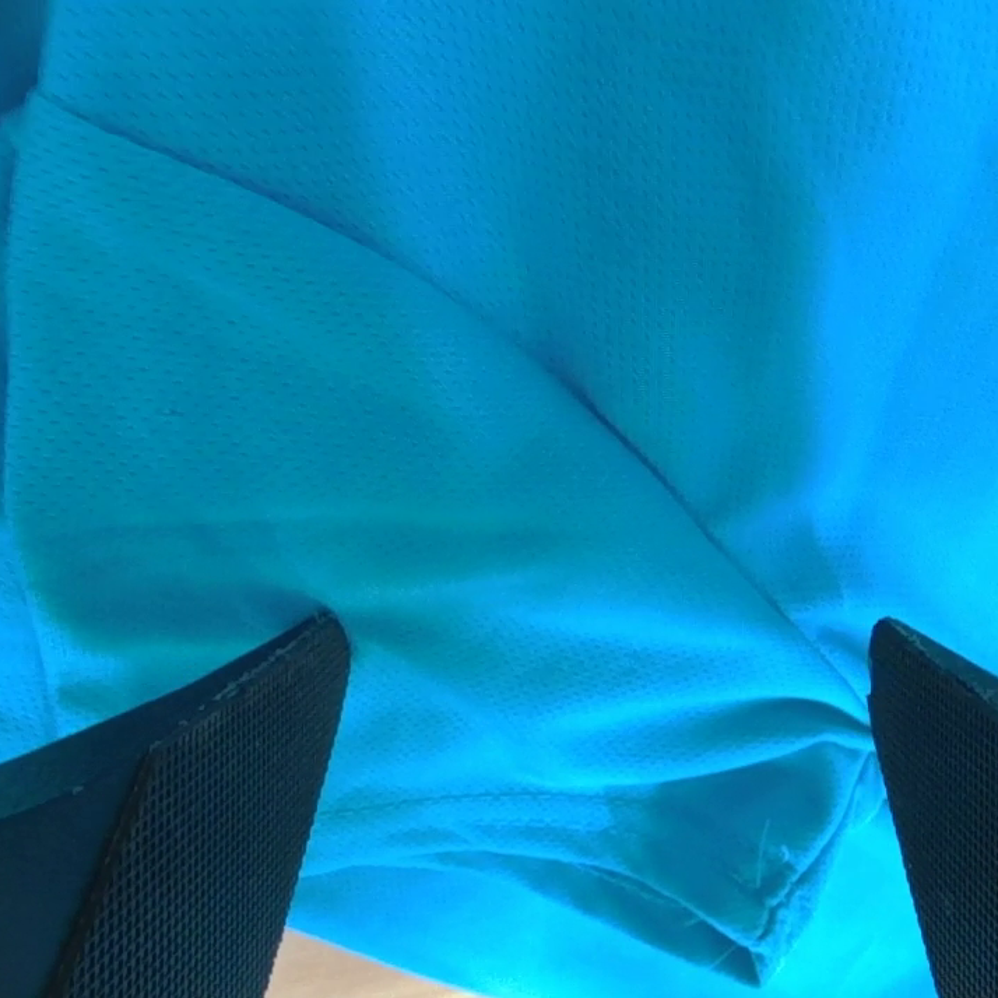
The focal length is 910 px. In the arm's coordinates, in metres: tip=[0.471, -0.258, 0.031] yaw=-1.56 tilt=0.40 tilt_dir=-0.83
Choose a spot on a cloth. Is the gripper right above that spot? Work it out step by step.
Cloth: pixel (557, 330)
Where the gripper would land: (595, 607)
Gap right in the image ≈ -0.003 m
Gap up in the image ≈ 0.047 m
Image right, in the arm's axes = (cos(yaw), sin(yaw)) = (cos(-1.56), sin(-1.56)) = (0.011, -1.000)
Image up, in the arm's axes = (-sin(yaw), cos(yaw)) = (1.000, 0.011)
Move = gap right · image right + gap up · image up = -0.003 · (0.011, -1.000) + 0.047 · (1.000, 0.011) = (0.047, 0.004) m
New position = tip + move = (0.471, -0.258) + (0.047, 0.004) = (0.518, -0.254) m
Length of the move = √(0.047² + 0.004²) = 0.047 m
Lined up (within 0.02 m)? 0.047 ≥ 0.02, so no
